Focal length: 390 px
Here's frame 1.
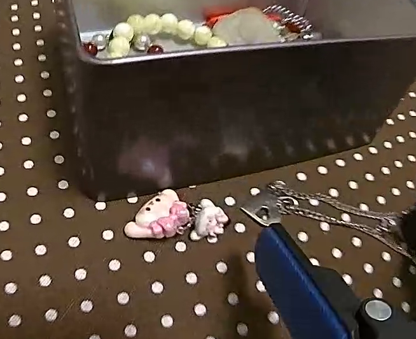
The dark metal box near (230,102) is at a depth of 114 millimetres.
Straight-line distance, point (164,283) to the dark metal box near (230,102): 63 millimetres.
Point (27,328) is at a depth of 109 millimetres.
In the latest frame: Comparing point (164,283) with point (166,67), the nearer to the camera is point (166,67).
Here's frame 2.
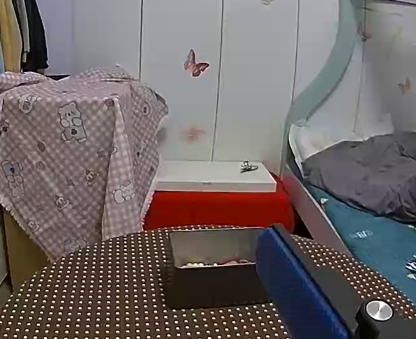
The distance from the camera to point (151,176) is 1722 millimetres.
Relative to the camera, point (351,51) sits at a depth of 1933 millimetres.
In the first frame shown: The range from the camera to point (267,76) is 110 millimetres.
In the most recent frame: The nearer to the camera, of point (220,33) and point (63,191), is point (63,191).
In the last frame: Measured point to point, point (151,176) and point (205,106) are 490 millimetres apart.
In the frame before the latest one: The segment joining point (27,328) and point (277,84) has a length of 108 millimetres.
